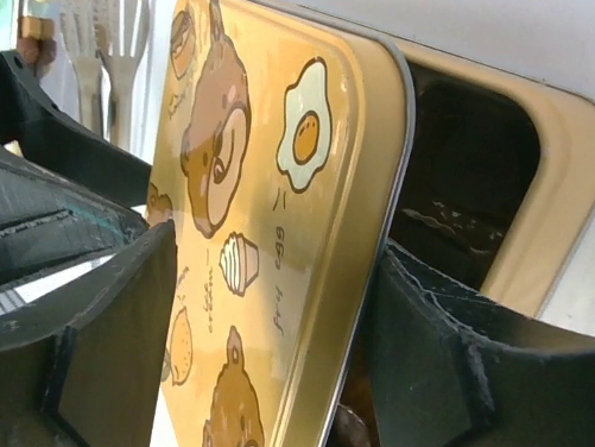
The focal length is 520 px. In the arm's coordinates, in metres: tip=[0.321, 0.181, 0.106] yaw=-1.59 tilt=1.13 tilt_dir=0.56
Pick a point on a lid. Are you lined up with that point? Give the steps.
Lid: pixel (283, 142)
Going straight down, the gripper lands at: (262, 231)
Offset right in the picture ≈ 0.012 m
Offset up in the picture ≈ 0.025 m
Picture right, in the arm's axes = (cos(yaw), sin(yaw)) = (cos(-1.59), sin(-1.59)) = (-0.019, -1.000)
Picture up, in the arm's axes = (-sin(yaw), cos(yaw)) = (1.000, -0.019)
Move = offset right × picture right + offset up × picture up = 0.012 × (-0.019, -1.000) + 0.025 × (1.000, -0.019) = (0.025, -0.012) m
New position = tip + move = (0.321, 0.181) + (0.025, -0.012) = (0.346, 0.169) m
Distance to move = √(0.025² + (-0.012)²) = 0.028 m
Lined up (within 0.02 m)? 0.028 ≥ 0.02, so no
